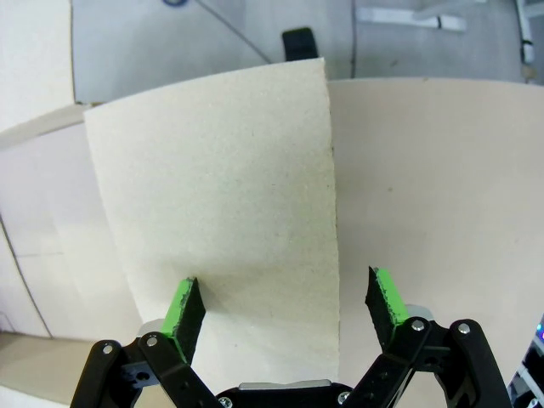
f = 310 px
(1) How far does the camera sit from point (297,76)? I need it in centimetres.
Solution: 10.6 centimetres
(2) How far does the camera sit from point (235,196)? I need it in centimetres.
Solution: 12.6 centimetres
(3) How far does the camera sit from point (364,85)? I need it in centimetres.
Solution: 23.1 centimetres
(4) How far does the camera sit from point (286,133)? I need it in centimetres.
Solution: 11.4 centimetres
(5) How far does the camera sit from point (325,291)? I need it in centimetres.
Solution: 13.6 centimetres
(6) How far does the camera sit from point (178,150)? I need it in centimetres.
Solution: 12.3 centimetres
